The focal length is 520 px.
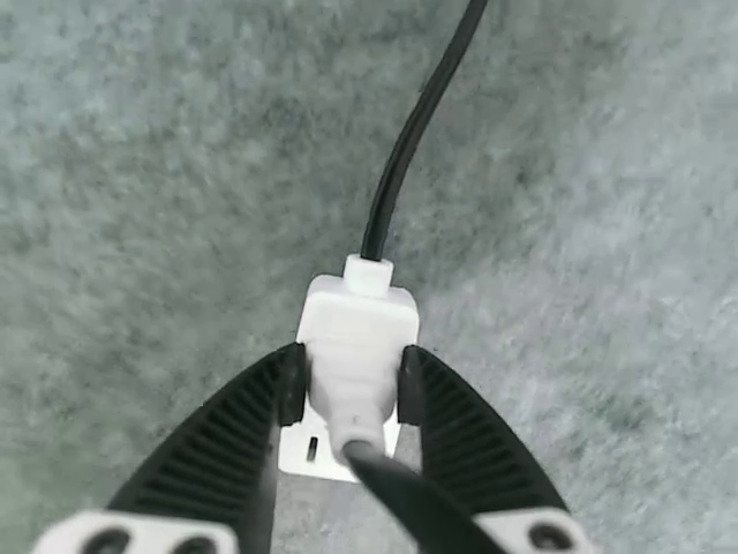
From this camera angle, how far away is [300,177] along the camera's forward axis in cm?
12.2

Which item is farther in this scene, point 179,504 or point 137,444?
point 137,444

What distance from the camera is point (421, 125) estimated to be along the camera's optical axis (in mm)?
116

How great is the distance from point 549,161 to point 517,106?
0.01 metres

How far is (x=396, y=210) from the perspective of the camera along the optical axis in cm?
12.5

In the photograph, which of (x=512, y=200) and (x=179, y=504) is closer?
(x=179, y=504)

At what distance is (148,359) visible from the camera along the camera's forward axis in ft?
0.45

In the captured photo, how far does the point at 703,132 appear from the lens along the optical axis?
0.396 feet

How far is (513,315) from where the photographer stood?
0.446 ft

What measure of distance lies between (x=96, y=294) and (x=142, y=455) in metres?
0.05

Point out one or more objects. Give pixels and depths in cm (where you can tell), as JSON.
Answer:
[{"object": "plug cord", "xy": [408, 139]}, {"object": "white plug", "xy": [354, 323], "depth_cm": 11.6}]

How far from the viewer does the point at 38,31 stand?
0.363 ft

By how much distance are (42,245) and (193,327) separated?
40 millimetres

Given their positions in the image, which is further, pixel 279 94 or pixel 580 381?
pixel 580 381

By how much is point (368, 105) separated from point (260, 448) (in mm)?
75

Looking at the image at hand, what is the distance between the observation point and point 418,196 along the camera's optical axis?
0.12 metres

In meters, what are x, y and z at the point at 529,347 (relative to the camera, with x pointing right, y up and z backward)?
(0.040, -0.019, -0.139)

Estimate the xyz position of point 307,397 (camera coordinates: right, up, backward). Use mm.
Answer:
(-17, -27, -119)
